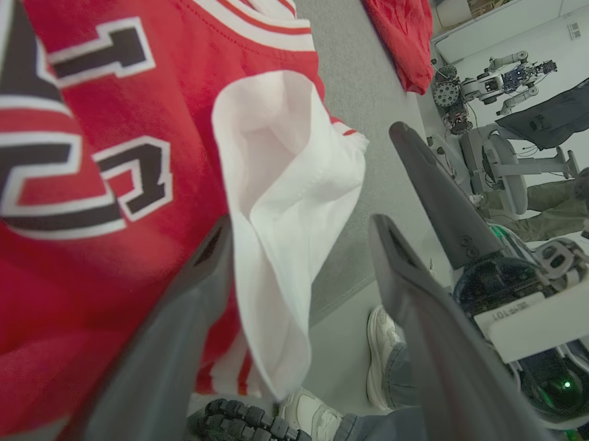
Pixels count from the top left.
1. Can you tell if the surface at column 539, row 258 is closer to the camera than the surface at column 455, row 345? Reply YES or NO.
NO
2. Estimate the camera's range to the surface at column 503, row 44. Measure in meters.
2.645 m
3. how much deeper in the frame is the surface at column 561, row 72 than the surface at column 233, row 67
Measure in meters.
2.372 m
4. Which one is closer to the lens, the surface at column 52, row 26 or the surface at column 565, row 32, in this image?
the surface at column 52, row 26
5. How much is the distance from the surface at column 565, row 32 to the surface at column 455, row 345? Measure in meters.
3.546 m
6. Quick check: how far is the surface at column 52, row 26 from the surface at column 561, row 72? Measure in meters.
3.485 m
